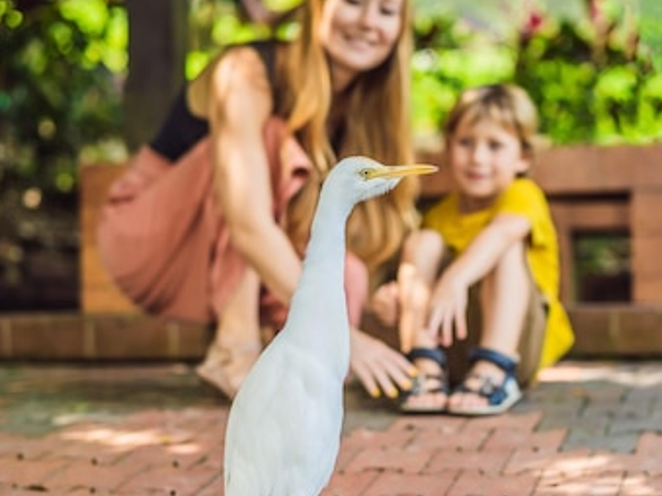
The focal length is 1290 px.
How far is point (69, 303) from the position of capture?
7850mm

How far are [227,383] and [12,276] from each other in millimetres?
3765

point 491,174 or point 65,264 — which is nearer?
point 491,174

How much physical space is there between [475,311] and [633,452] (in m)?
0.94

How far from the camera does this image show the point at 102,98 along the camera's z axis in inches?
347

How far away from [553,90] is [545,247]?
11.5ft

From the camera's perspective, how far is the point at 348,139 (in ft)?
13.5

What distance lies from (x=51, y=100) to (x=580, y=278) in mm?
3426

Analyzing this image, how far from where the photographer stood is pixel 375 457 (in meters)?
3.29

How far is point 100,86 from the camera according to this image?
341 inches

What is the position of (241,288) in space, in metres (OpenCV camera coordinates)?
(-0.28, 0.13, 4.06)

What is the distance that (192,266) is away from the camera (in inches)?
169

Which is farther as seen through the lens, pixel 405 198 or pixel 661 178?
pixel 661 178

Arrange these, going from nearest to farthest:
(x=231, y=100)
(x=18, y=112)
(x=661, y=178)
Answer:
(x=231, y=100) → (x=661, y=178) → (x=18, y=112)

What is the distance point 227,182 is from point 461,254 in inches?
29.4

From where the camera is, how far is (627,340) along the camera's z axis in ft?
17.9

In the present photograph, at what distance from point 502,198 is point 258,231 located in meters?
0.89

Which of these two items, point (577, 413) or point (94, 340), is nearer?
point (577, 413)

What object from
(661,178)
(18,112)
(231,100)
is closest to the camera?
(231,100)

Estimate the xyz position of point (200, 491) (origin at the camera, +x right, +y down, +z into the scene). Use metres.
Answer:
(-0.31, 0.57, 3.02)

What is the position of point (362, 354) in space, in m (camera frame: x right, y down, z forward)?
(0.07, 0.25, 3.01)

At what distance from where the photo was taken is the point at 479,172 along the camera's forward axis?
4180 mm

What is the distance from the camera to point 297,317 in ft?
6.64
